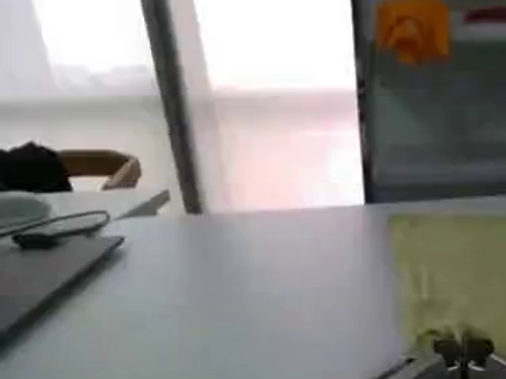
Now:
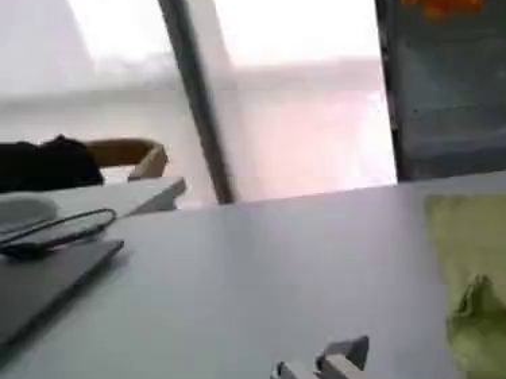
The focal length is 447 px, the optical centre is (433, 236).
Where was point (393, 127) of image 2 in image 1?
[363, 155]
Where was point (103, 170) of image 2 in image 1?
[72, 179]
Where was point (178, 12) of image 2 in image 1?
[164, 35]
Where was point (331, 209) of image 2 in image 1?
[307, 222]
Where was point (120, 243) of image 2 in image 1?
[120, 239]
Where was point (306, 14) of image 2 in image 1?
[288, 47]
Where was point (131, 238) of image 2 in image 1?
[127, 236]
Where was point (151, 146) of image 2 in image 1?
[126, 158]
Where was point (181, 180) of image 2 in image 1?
[166, 190]
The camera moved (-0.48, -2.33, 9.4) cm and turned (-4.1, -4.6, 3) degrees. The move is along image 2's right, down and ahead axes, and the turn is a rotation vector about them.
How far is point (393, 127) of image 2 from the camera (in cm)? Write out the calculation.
In image 1: (363, 155)
Lens distortion: small
With the camera's turn undone = (363, 155) rotated by (4.1, 4.6, -3) degrees = (394, 125)
Disparity in y = 125 - 127 = -2 px, too small to triangulate
Estimated depth ≈ 97.1 cm
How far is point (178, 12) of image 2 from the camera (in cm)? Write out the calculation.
In image 1: (164, 35)
Lens distortion: small
With the camera's turn undone = (164, 35) rotated by (4.1, 4.6, -3) degrees = (192, 19)
Disparity in x = 192 - 178 = 14 px
Pixels from centre = 192 - 433 = -241 px
Depth = (focal length · move right - pixels from centre · move ahead) / disparity = (447 · (-0.48) - (-241) · 9.4) / 14 = (-214.56 - (-2265.4)) / 14 = 2050.84 / 14 = 146.5 cm
